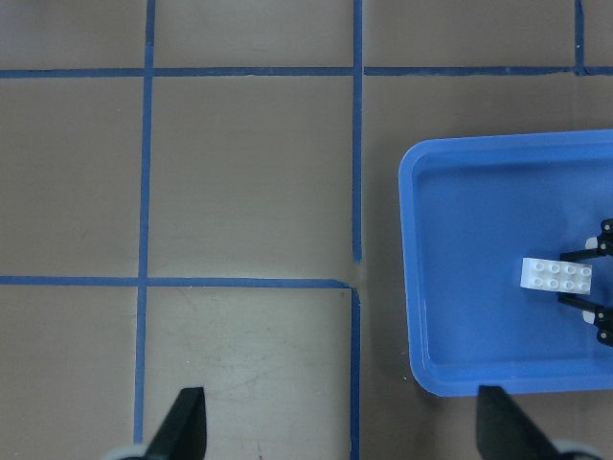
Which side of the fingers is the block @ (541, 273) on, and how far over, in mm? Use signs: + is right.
229
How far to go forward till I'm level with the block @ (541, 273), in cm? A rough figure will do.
31
